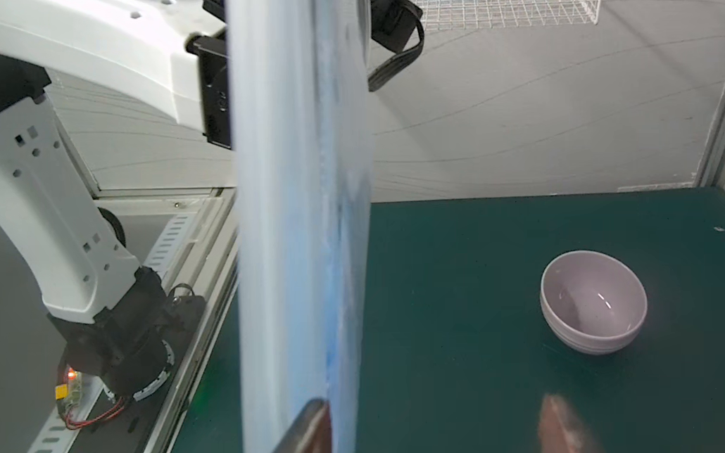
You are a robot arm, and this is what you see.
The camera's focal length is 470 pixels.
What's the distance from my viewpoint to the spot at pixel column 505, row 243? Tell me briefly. The spot at pixel column 505, row 243 sits about 68.0 cm away.
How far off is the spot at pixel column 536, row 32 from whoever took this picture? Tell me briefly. Its depth is about 59.3 cm.
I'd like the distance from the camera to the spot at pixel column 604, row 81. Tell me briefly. About 62.4 cm from the camera.
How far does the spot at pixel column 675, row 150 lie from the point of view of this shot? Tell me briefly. About 67.9 cm.
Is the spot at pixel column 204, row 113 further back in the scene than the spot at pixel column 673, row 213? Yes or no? No
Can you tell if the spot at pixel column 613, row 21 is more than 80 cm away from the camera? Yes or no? No
